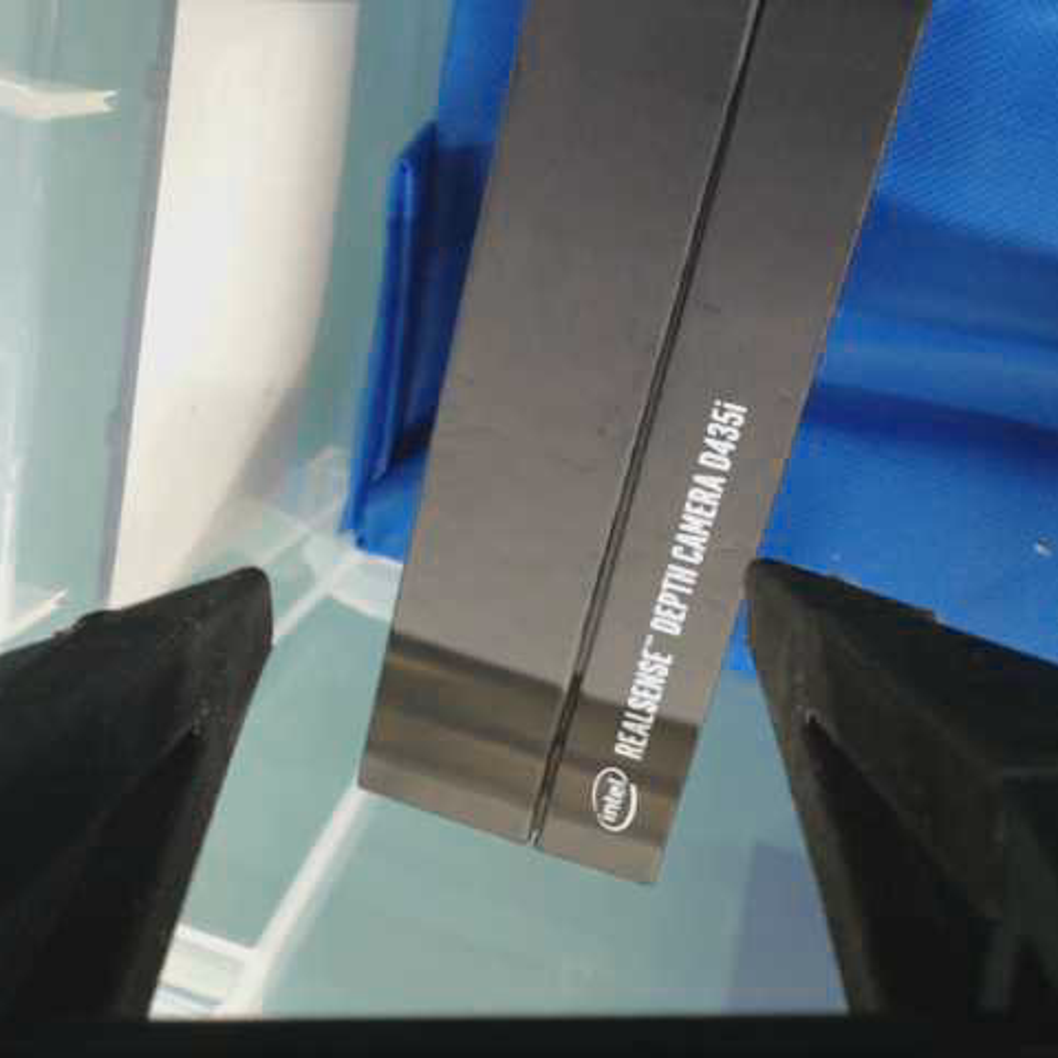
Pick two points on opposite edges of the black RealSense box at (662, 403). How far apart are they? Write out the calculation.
Physical span ~ 5.2 cm
Edges: (456, 340), (791, 444)
Apparent span = sqrt((791 - 456)**2 + (444 - 340)**2) = 351 px
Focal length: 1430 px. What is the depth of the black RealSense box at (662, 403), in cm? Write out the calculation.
Depth = focal length * physical span / apparent span = 1430 * 5.2 / 351 = 21.2 cm
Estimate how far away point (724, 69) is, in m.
0.190
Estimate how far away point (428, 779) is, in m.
0.239
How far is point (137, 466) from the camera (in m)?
0.224
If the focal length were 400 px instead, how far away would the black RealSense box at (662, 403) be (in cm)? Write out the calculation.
Depth = focal length * physical span / apparent span = 400 * 5.2 / 351 = 5.9 cm
